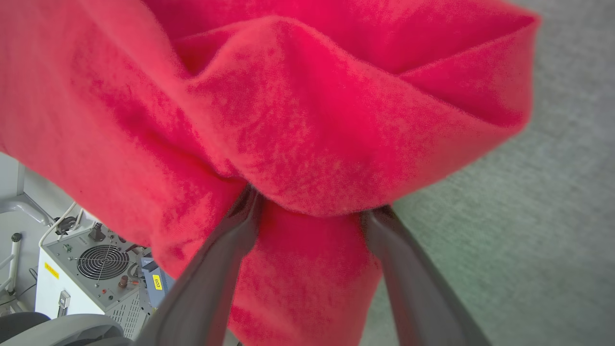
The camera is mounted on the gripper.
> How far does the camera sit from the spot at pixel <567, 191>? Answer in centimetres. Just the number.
7.1
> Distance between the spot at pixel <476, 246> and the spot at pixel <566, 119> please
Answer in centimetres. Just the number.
5.1
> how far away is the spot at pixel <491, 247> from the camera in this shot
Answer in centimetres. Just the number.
8.7
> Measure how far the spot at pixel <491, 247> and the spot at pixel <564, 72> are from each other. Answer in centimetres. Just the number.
6.3
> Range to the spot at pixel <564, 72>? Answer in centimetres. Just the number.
6.5
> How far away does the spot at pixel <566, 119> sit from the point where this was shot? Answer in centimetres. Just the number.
6.8
